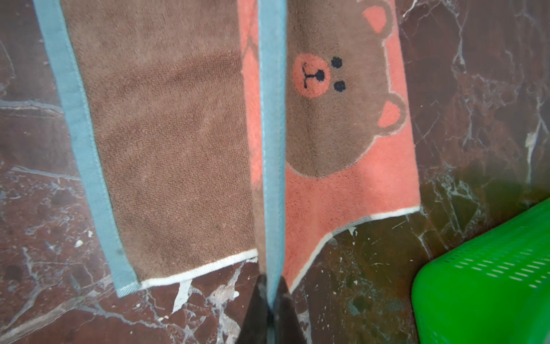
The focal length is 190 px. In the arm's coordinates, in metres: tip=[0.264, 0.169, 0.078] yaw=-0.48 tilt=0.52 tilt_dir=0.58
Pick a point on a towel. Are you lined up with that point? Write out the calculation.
Towel: at (352, 173)
Where the gripper would land: (242, 236)
Offset right in the image ≈ 0.100 m
Offset up in the image ≈ 0.049 m
Image right, in the arm's axes = (cos(yaw), sin(yaw)) = (cos(-0.48), sin(-0.48)) = (0.887, -0.462)
Image up, in the arm's axes = (-sin(yaw), cos(yaw)) = (0.462, 0.887)
Move = offset right · image right + offset up · image up = 0.100 · (0.887, -0.462) + 0.049 · (0.462, 0.887) = (0.111, -0.003) m
Target = tip + move = (0.264, 0.169) + (0.111, -0.003) = (0.375, 0.166) m
Distance to move = √(0.111² + (-0.003)²) = 0.111 m
Lined up (within 0.02 m)? 0.111 ≥ 0.02, so no
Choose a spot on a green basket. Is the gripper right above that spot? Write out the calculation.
Green basket: at (482, 290)
Where the gripper would land: (242, 236)
Offset right in the image ≈ 0.189 m
Offset up in the image ≈ -0.040 m
Image right, in the arm's axes = (cos(yaw), sin(yaw)) = (cos(-0.48), sin(-0.48)) = (0.887, -0.462)
Image up, in the arm's axes = (-sin(yaw), cos(yaw)) = (0.462, 0.887)
Move = offset right · image right + offset up · image up = 0.189 · (0.887, -0.462) + (-0.040) · (0.462, 0.887) = (0.149, -0.123) m
Target = tip + move = (0.264, 0.169) + (0.149, -0.123) = (0.413, 0.046) m
Distance to move = √(0.149² + (-0.123)²) = 0.193 m
Lined up (within 0.02 m)? 0.193 ≥ 0.02, so no
